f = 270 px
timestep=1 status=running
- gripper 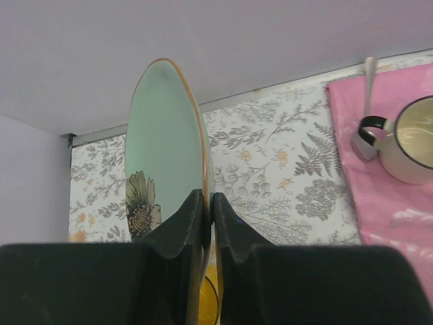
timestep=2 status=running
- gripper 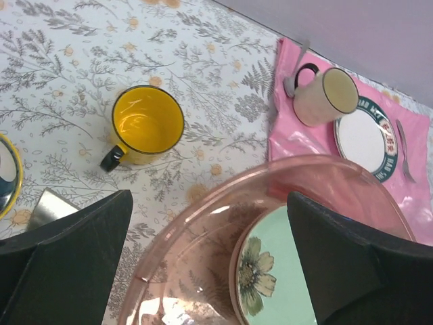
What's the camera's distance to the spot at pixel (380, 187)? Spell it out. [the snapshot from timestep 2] Three hundred fifty-nine millimetres
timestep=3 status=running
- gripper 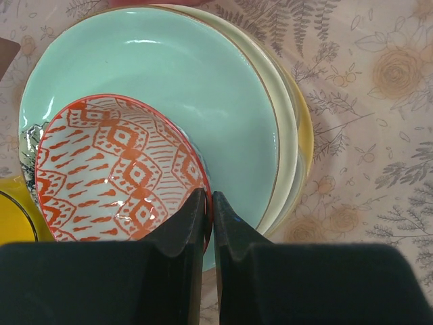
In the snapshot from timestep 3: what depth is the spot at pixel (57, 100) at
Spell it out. Two hundred millimetres
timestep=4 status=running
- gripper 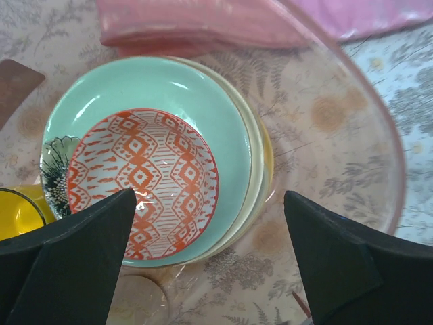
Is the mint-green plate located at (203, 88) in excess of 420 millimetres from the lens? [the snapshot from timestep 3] No
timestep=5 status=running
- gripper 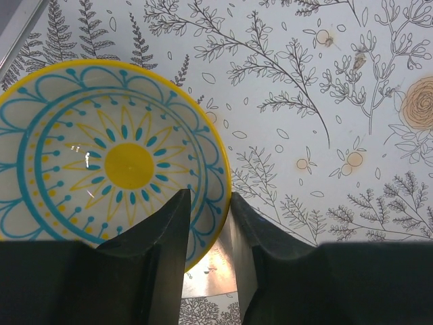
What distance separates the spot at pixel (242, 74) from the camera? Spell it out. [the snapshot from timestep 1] Four hundred thirty-four millimetres
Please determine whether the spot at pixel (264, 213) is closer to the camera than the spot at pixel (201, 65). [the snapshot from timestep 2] Yes
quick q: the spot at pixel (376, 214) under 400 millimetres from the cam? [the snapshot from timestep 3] Yes
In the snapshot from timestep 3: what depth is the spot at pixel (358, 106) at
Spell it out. Two hundred thirty-nine millimetres
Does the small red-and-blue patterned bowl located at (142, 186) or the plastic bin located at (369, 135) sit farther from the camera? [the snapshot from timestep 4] The plastic bin
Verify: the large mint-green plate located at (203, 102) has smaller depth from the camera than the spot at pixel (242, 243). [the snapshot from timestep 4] Yes
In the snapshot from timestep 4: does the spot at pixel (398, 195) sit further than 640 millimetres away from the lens No
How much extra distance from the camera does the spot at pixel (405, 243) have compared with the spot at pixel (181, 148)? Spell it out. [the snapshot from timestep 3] Eighty-three millimetres
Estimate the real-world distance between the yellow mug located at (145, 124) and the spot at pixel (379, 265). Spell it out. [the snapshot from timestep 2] Three hundred sixty-four millimetres
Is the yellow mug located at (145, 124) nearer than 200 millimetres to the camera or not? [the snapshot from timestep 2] No
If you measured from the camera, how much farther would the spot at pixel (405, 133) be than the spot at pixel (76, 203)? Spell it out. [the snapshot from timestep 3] Sixty-two millimetres
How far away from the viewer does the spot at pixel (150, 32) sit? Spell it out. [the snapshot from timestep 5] One hundred seventy-one millimetres
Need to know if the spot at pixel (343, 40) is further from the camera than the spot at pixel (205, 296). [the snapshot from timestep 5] No
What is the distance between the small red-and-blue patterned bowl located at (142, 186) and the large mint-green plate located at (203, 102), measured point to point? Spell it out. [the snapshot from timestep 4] Ninety-eight millimetres
